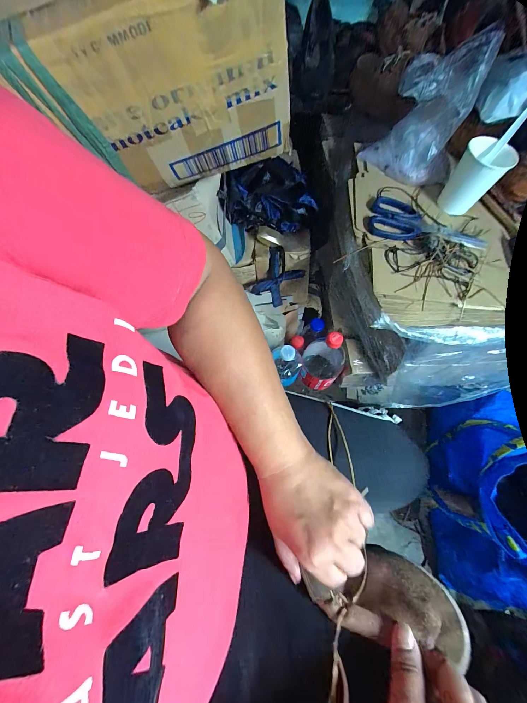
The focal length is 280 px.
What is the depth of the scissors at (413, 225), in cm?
44.0
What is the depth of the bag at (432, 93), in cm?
42.5
